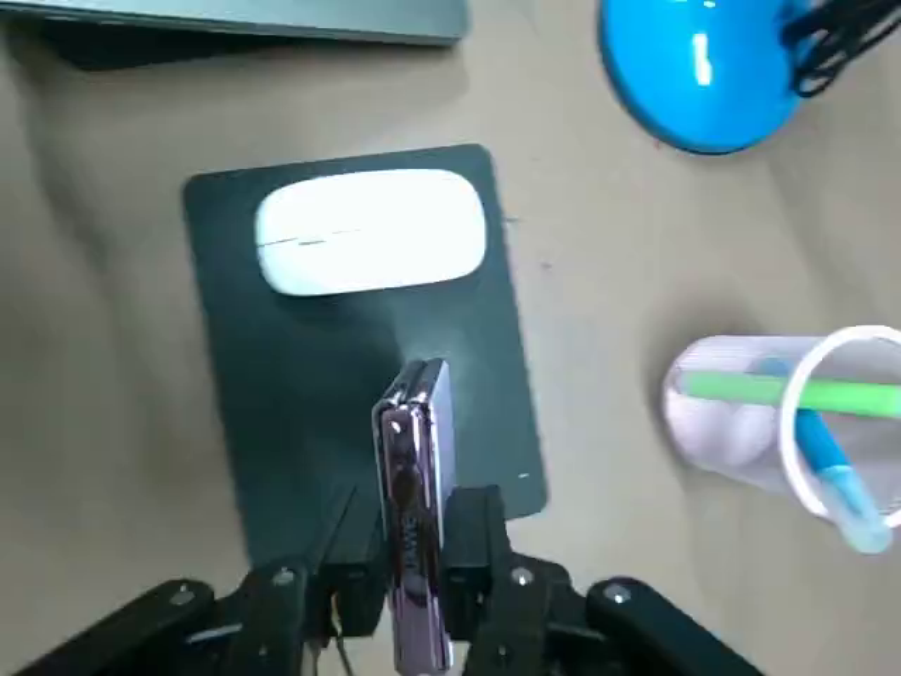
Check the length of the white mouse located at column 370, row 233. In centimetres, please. Approximately 11.3 centimetres.
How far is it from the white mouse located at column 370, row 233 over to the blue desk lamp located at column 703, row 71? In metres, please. Roughly 0.223 metres.
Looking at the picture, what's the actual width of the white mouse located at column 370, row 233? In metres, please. Close to 0.057 metres.
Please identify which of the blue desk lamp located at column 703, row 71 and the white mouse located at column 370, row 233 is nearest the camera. The white mouse, it seems.
